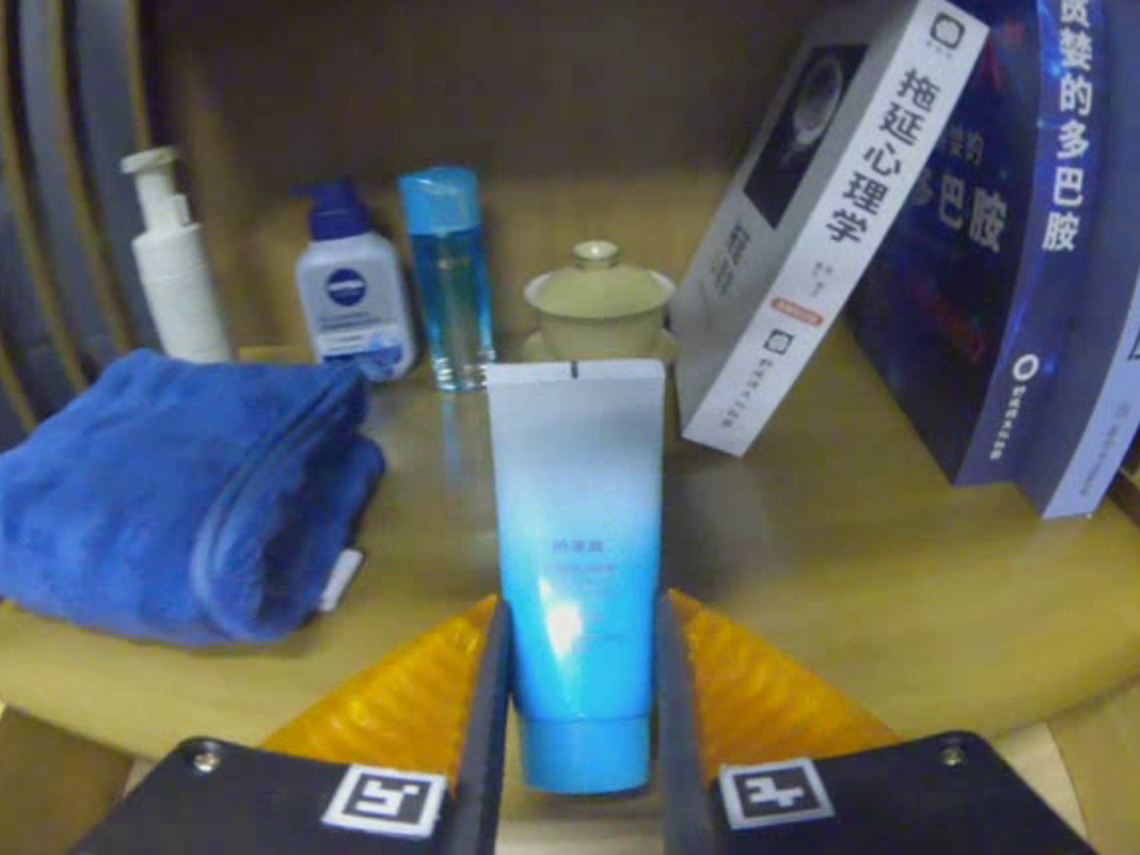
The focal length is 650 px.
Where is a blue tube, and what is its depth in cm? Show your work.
Pixel: (574, 551)
Endpoints: (501, 582), (658, 576)
Size in the image = √((658 − 501)² + (582 − 576)²) = 157 px
Actual size ≈ 3.4 cm
Distance from the camera = focal length × actual size ÷ size in the image = 650 × 3.4 ÷ 157 = 14.1 cm
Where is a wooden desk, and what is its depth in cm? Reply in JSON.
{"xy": [927, 588], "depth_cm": 21.0}
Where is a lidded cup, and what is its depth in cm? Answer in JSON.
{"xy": [598, 305], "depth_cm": 33.0}
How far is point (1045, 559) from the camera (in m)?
0.211
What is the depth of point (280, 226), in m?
0.397
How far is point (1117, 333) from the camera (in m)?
0.184
